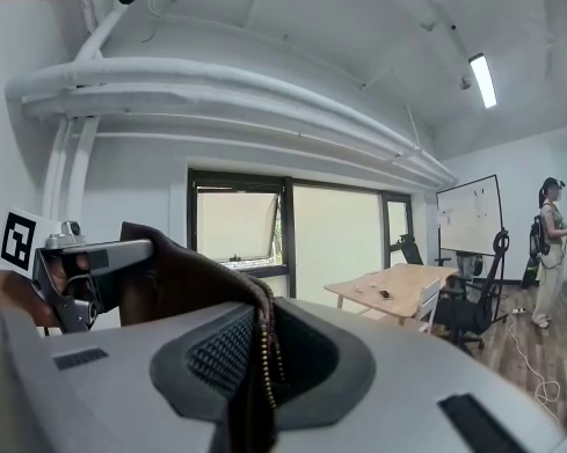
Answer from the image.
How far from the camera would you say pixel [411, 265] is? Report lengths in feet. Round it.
Around 6 ft.

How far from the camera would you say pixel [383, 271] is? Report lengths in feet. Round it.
Around 6 ft.

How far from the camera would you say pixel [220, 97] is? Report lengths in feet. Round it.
Around 3 ft.

